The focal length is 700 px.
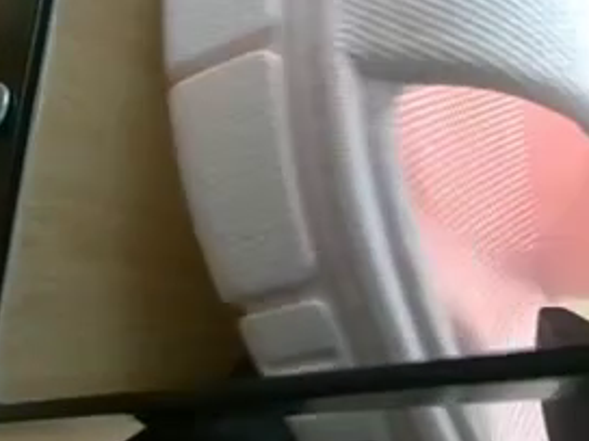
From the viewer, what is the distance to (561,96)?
0.258 feet

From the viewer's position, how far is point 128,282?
0.321 ft

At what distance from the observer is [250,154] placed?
0.258 ft

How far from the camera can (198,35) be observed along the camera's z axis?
0.272 ft

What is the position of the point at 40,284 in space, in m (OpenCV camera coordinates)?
(-0.030, 0.008, 0.087)

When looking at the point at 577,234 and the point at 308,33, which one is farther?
the point at 577,234

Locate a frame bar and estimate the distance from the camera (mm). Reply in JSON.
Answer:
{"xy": [390, 385], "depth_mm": 58}

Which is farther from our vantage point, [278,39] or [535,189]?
[535,189]

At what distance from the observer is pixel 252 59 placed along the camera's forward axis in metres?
0.078

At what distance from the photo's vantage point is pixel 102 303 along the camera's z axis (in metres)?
0.094

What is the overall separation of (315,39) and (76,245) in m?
0.041

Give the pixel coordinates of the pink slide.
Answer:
(412, 100)

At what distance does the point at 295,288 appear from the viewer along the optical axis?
78 millimetres

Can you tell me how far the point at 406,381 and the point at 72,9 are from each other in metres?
0.074

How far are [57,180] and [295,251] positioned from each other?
35 mm

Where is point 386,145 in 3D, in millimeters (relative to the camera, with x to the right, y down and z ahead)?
(10, -8, 76)

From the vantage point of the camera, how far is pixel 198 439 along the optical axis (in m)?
0.066

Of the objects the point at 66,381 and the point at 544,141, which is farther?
the point at 544,141

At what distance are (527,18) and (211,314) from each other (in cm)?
6.2
